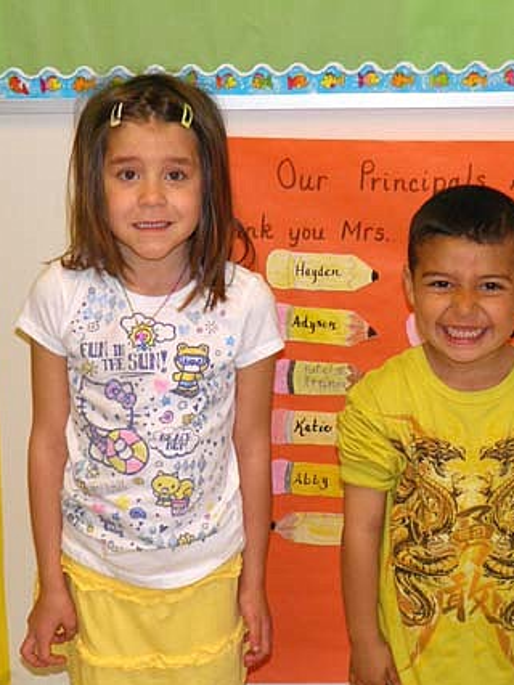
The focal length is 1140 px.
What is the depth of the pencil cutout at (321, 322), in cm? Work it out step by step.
Endpoints: (281, 322), (376, 331)
Actual span ≈ 16.1 cm
Apparent span = √((376 − 281)² + (331 − 322)²) = 95 px
Depth = focal length × actual span / apparent span = 1140 × 16.1 / 95 = 193.2 cm
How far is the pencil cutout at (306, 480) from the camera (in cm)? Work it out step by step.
Endpoints: (272, 476), (340, 480)
Actual span ≈ 12.0 cm
Apparent span = √((340 − 272)² + (480 − 476)²) = 68 px
Depth = focal length × actual span / apparent span = 1140 × 12.0 / 68 = 201.2 cm
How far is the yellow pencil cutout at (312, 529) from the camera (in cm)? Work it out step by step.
Endpoints: (272, 528), (341, 530)
Actual span ≈ 12.4 cm
Apparent span = √((341 − 272)² + (530 − 528)²) = 69 px
Depth = focal length × actual span / apparent span = 1140 × 12.4 / 69 = 204.9 cm
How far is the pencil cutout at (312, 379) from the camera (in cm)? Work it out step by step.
Endpoints: (275, 370), (360, 376)
Actual span ≈ 14.5 cm
Apparent span = √((360 − 275)² + (376 − 370)²) = 85 px
Depth = focal length × actual span / apparent span = 1140 × 14.5 / 85 = 194.5 cm
